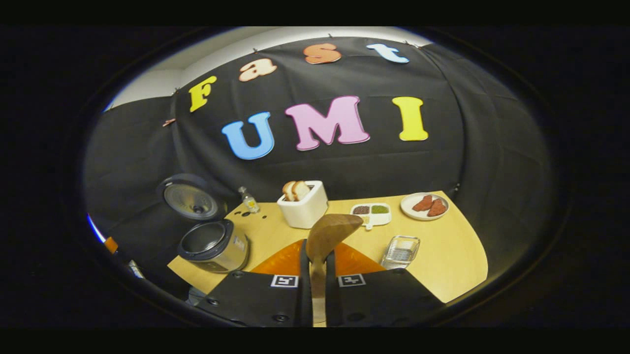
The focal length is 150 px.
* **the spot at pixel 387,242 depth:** 40.7 cm
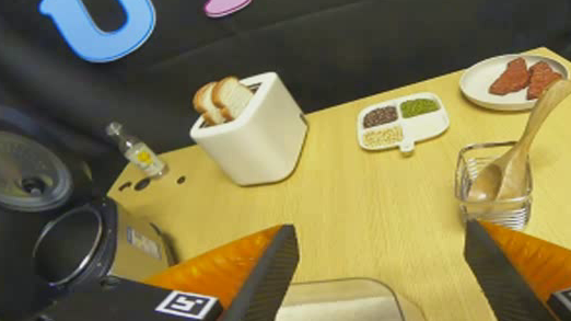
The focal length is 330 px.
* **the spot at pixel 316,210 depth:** 48.8 cm
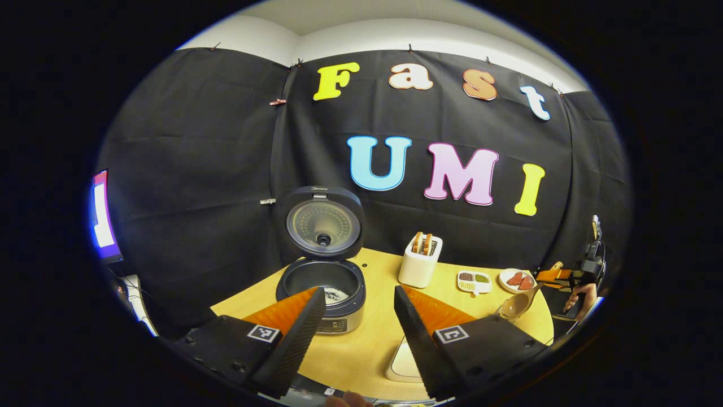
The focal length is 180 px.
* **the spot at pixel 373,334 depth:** 39.2 cm
